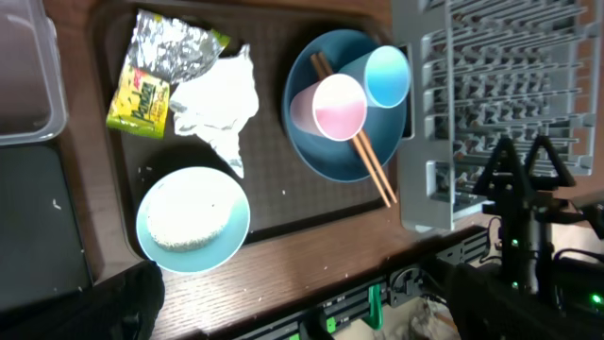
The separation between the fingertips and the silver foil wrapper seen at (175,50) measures 12.5 in.
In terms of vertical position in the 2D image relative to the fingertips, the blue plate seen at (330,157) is further up.
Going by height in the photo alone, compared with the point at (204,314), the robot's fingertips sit higher.
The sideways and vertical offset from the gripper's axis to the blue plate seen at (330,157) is 1.5 in right and 4.4 in down.
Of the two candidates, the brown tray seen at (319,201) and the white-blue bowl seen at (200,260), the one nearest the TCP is the white-blue bowl.
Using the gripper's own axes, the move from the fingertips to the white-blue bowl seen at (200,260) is 4.7 in left, 7.0 in down and 7.9 in forward.
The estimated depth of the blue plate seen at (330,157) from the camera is 18.0 in.
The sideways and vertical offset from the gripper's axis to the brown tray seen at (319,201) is 0.9 in right and 6.8 in down.
